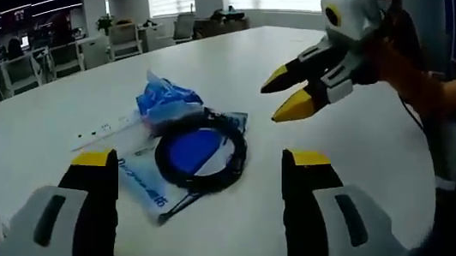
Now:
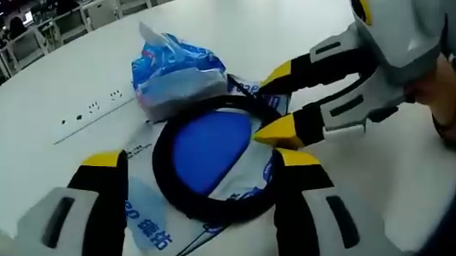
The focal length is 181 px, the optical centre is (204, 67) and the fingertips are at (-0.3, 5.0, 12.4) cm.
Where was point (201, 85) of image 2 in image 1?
[187, 111]
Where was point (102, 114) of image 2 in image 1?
[113, 131]
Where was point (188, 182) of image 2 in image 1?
[180, 167]
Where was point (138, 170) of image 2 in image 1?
[144, 162]
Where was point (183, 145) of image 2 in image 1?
[176, 148]
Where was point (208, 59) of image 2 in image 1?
[192, 96]
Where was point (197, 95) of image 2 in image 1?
[185, 118]
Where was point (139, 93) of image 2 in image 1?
[148, 115]
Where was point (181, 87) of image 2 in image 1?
[174, 112]
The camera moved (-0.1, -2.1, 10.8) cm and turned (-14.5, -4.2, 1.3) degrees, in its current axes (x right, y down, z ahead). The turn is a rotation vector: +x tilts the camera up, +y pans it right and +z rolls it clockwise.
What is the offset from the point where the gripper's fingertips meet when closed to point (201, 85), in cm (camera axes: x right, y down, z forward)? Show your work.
Same point in image 1: (187, 111)
Lens distortion: too large to triangulate
Depth ≈ 19.7 cm
Right of the camera = (x − centre x) × depth ÷ focal length = (201 − 204) × 19.7 ÷ 181 = -0.3 cm
Down from the camera = (y − centre y) × depth ÷ focal length = (85 − 67) × 19.7 ÷ 181 = 2.0 cm
From the fingertips = (right, down, depth) − fingertips = (-0.3, 2.0, 19.7) − (-0.3, 5.0, 12.4) = (0.0, -3.0, 7.3) cm
If I closed now, would that point be between the fingertips? no
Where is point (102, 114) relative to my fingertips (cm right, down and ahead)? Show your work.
Same point in image 1: (113, 131)
Lens distortion: noticeable, but triangulation still works here
Without the rotation = (113, 131) rotated by (14.5, 4.2, -1.3) degrees = (134, 83)
Shift in x = 134 − 102 = 32 px
Pixels from centre = 134 − 204 = -70 px
Depth = (focal length × move right − pixels from centre × move ahead) ÷ shift = (181 × (-0.1) − (-70) × 10.8) ÷ 32 = (-18.1 − (-756)) ÷ 32 = 737.9 ÷ 32 = 23.1 cm
Right of the camera ≈ -15.1 cm
Down from the camera ≈ 6.9 cm
From the fingertips = (right, down, depth) − fingertips = (-15.1, 6.9, 23.1) − (-0.3, 5.0, 12.4) = (-14.8, 1.9, 10.7) cm
If I closed now, would that point be between the fingertips? no
